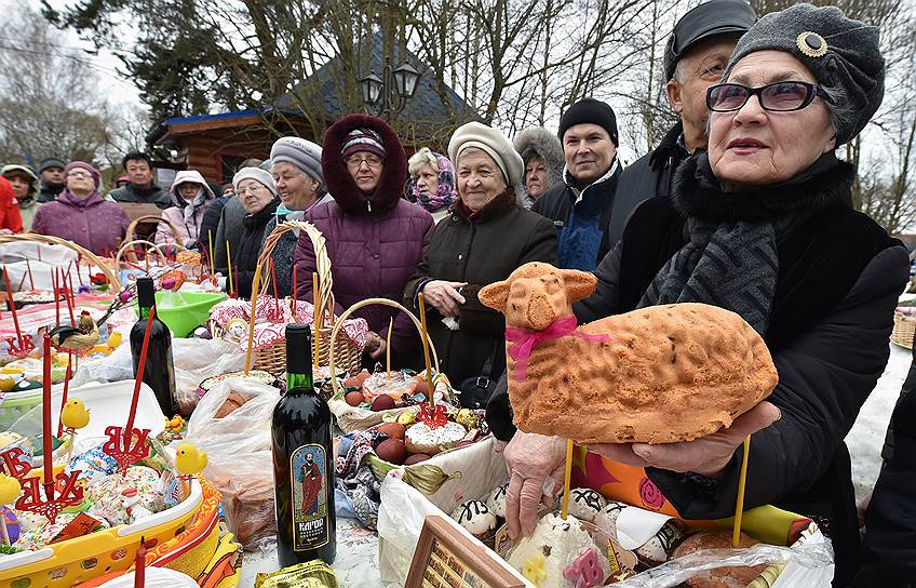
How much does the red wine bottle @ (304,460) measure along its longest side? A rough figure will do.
0.30 m
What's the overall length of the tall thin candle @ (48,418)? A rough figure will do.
0.17 m
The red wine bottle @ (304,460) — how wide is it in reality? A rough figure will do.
0.07 m
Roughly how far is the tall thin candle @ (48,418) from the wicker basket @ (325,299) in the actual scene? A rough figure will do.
0.68 m
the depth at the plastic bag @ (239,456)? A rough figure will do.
0.93 m
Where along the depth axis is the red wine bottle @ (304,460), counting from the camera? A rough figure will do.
0.76 m
